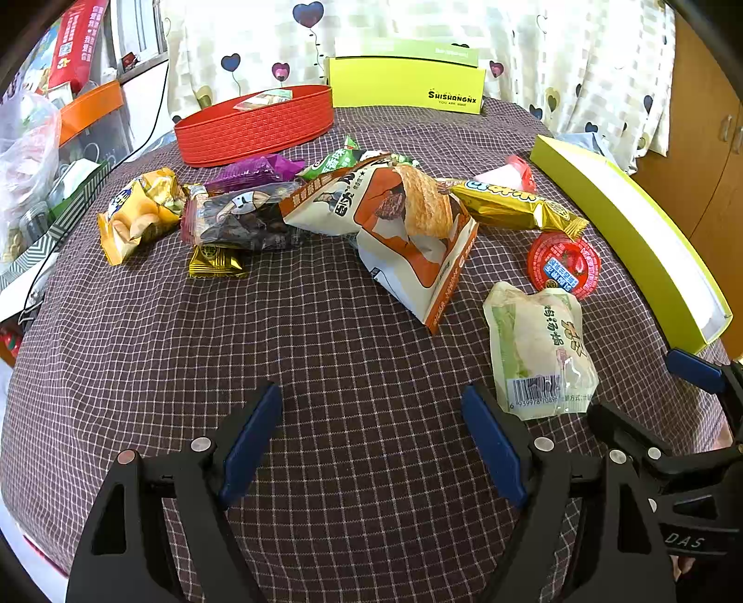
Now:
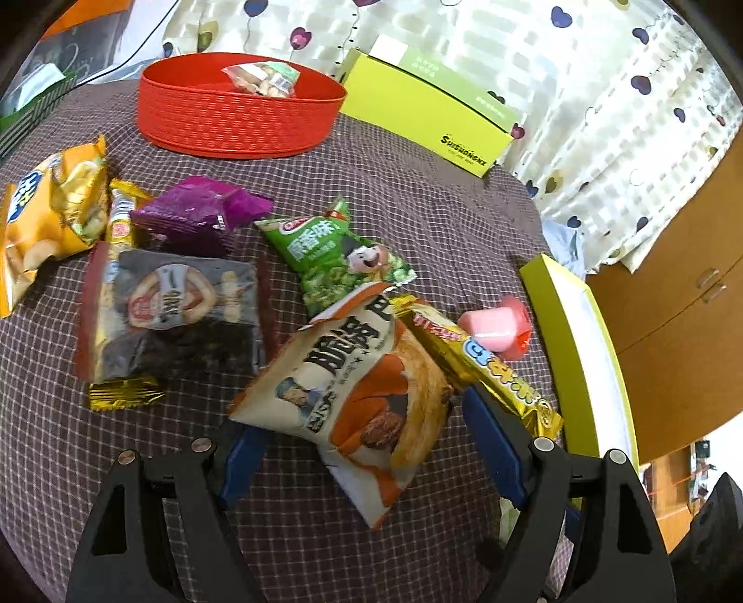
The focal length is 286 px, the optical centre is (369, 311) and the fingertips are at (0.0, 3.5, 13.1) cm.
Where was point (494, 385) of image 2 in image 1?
[500, 198]
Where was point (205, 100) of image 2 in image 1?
[232, 121]
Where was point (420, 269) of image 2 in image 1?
[431, 170]
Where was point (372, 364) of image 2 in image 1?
[372, 173]
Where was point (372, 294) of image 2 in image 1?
[376, 159]
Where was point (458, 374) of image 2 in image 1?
[478, 211]
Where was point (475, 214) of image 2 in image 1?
[472, 130]
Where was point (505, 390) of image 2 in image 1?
[509, 198]
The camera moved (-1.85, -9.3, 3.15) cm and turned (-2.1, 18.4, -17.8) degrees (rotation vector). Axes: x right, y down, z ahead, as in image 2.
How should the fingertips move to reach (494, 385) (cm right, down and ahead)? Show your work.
Same point in image 1: (500, 198)
Lens distortion: too large to triangulate
Estimated depth: about 13.7 cm
Right of the camera: about 6.6 cm
Down from the camera: about 3.9 cm
From the fingertips = (right, down, depth) - fingertips = (6.6, 3.9, 13.7) - (0.0, 3.5, 13.1) = (6.6, 0.4, 0.6) cm
Between the fingers? no
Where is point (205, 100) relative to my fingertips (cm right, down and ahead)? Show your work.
Same point in image 1: (232, 121)
Lens distortion: too large to triangulate
Estimated depth: about 12.7 cm
Right of the camera: about -10.9 cm
Down from the camera: about -14.0 cm
From the fingertips = (right, down, depth) - fingertips = (-10.9, -14.0, 12.7) - (0.0, 3.5, 13.1) = (-10.9, -17.5, -0.4) cm
Between the fingers? no
